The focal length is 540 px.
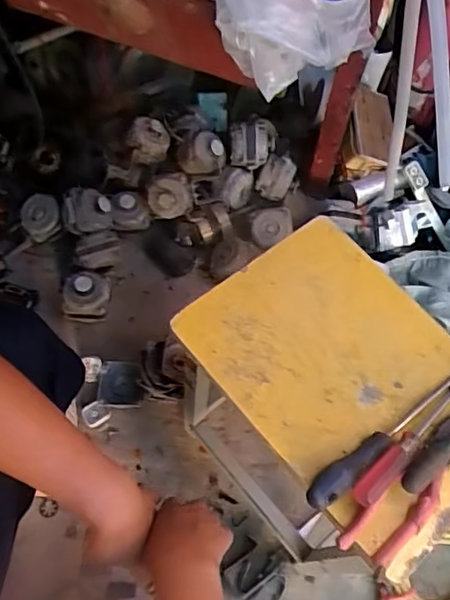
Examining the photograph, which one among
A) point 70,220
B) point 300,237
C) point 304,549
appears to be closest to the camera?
point 300,237

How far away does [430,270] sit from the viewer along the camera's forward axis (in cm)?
104.3

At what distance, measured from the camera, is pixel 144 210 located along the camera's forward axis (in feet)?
3.518

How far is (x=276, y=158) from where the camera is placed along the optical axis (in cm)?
109.6

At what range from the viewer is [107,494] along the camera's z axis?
0.471 metres

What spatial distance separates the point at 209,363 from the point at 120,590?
501 mm

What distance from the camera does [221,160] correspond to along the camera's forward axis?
1060 mm

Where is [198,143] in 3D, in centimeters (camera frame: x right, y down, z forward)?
(-4.9, -29.4, 104.1)

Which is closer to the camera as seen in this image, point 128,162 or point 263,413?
point 263,413

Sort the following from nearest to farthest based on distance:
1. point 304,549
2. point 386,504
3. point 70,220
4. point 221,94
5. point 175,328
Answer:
1. point 386,504
2. point 175,328
3. point 304,549
4. point 70,220
5. point 221,94

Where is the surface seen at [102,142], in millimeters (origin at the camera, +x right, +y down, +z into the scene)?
(-234, -301, 1069)

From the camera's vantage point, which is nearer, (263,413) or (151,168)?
(263,413)

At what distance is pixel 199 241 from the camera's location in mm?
1070

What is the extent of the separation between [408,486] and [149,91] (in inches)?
39.52

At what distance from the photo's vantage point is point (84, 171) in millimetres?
1081

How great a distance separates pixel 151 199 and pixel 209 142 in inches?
6.08

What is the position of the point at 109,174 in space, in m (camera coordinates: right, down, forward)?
(-0.214, -0.233, 1.035)

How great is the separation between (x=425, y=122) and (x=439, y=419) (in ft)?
2.972

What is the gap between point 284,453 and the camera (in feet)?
1.707

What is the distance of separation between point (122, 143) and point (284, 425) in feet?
2.348

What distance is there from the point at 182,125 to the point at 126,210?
19.8 cm

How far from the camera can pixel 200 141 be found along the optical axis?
3.408ft

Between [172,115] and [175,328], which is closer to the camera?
[175,328]
